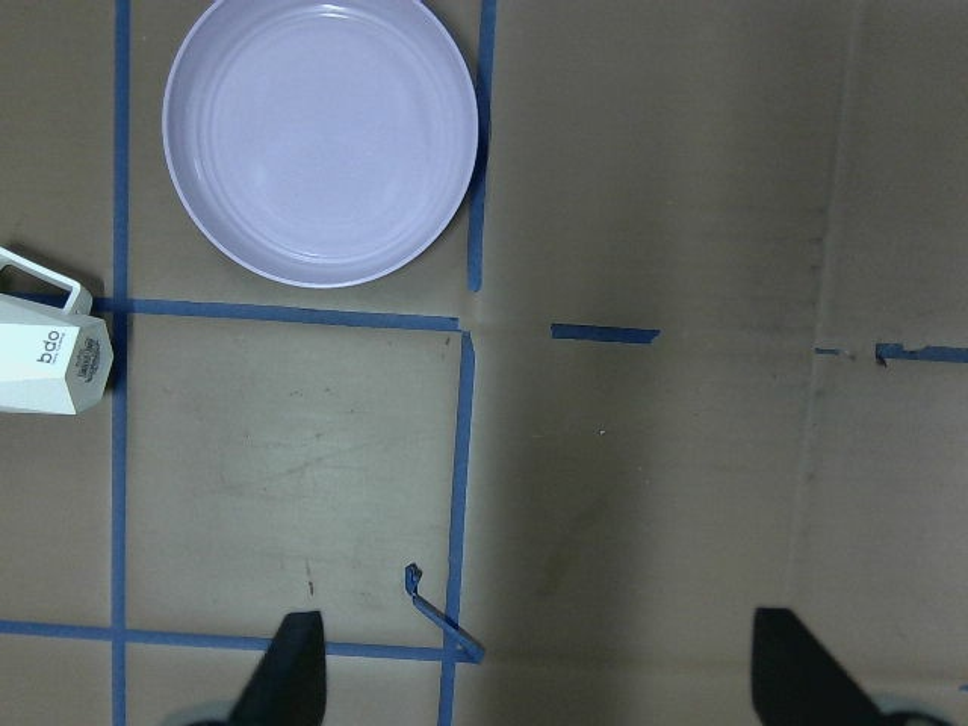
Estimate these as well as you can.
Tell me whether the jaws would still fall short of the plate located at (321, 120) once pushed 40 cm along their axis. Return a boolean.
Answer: False
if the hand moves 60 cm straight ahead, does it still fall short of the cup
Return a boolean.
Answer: False
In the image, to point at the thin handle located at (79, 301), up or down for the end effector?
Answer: Up
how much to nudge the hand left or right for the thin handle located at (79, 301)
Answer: Left by 28.0 cm
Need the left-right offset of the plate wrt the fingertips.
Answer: Left by 12.2 cm
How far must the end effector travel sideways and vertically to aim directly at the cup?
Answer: Left by 27.5 cm, up by 4.0 cm
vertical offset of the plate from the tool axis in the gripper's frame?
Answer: Up by 18.6 cm
